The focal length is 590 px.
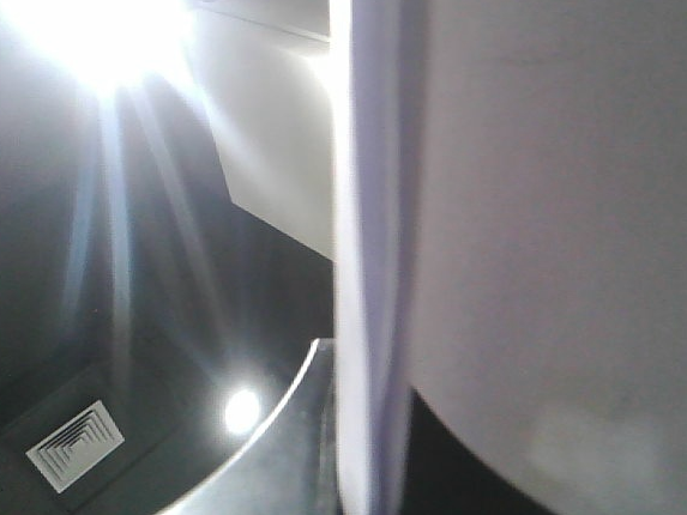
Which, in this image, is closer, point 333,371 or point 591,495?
point 333,371

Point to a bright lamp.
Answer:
(95, 12)

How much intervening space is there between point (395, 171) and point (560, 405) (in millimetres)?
187

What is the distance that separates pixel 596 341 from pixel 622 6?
203 mm

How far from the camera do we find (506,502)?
70 millimetres

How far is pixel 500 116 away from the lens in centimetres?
38.7

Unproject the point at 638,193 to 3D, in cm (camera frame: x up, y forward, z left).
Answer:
(3.9, 35.6, -17.6)

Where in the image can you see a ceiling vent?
(73, 447)

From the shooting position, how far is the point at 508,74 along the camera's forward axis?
0.375 m

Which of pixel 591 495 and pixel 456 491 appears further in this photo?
pixel 591 495

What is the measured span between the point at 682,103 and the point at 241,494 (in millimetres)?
339

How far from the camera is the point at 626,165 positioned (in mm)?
355

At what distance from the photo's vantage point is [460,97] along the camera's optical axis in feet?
1.310

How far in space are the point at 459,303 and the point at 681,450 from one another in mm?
159

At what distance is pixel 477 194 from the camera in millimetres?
414

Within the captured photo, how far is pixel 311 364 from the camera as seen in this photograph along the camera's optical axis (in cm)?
10.3

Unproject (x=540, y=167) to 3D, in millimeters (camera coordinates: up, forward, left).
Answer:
(59, 386, -128)

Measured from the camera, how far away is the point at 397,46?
0.309 metres

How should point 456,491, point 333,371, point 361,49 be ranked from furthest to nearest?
point 361,49
point 333,371
point 456,491
